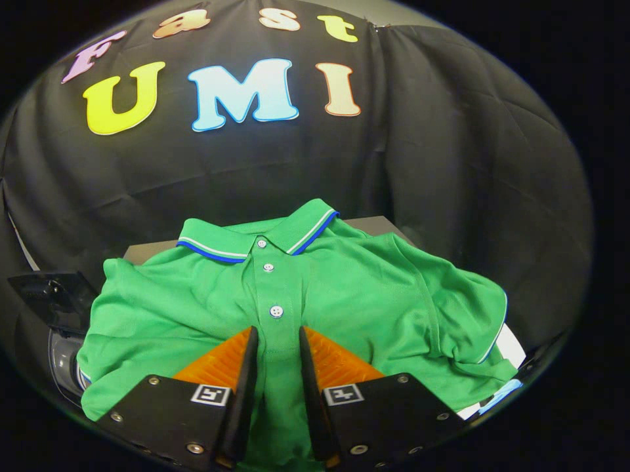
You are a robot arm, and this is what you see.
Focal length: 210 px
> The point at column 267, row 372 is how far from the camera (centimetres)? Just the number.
10.8
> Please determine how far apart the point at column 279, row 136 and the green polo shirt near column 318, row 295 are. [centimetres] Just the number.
69.1
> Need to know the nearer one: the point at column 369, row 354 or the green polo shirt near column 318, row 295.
point at column 369, row 354
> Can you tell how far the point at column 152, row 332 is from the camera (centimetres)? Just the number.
11.4
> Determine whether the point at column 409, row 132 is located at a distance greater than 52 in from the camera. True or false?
false
